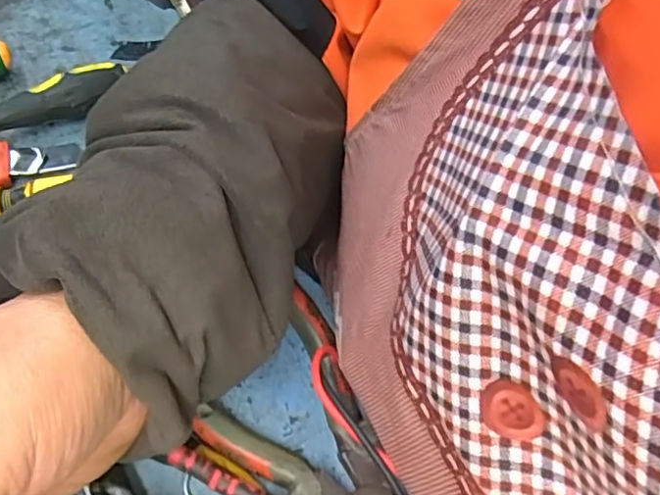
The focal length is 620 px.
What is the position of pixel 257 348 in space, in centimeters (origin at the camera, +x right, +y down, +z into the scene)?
(-3.1, 4.1, 26.3)

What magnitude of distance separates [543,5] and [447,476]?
14.1cm

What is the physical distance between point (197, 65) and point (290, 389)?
0.165 m

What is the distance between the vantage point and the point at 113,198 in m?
0.216

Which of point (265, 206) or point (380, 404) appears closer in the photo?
point (380, 404)

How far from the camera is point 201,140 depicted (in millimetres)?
250

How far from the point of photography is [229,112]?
0.862 feet

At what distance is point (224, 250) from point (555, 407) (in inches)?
4.76

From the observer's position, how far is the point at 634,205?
0.143 meters

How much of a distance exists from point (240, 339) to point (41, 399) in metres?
0.085

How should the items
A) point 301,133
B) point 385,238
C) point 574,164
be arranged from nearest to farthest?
point 574,164 → point 385,238 → point 301,133

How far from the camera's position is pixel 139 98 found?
0.269 m

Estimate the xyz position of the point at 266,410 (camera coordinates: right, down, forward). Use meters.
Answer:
(-0.033, 0.077, 0.313)

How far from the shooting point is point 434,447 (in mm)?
206

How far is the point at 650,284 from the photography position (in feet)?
0.461

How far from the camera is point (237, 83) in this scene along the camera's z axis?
0.903 feet

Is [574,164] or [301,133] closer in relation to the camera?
[574,164]

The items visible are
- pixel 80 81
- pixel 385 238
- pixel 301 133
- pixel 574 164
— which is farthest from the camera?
pixel 80 81

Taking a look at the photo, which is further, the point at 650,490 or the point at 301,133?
the point at 301,133

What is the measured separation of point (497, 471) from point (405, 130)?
120 millimetres

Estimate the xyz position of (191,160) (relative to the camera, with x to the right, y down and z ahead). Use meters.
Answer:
(-0.057, -0.036, 0.247)

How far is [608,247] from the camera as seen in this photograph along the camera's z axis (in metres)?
0.149

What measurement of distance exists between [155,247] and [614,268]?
141 mm
